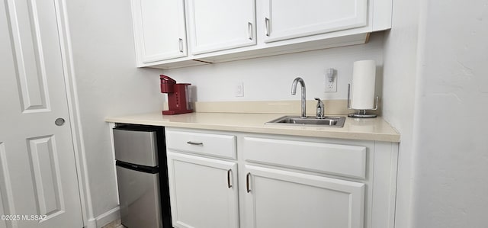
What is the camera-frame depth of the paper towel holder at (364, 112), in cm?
121.9
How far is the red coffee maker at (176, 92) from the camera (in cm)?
171.9
